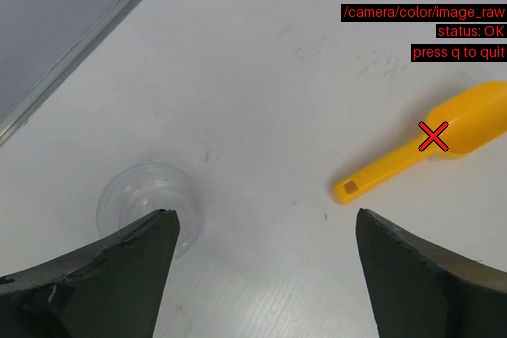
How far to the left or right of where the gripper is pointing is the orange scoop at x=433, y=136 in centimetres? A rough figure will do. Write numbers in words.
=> Seventeen centimetres right
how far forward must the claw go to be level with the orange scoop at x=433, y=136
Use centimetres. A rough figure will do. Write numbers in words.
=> Seventeen centimetres
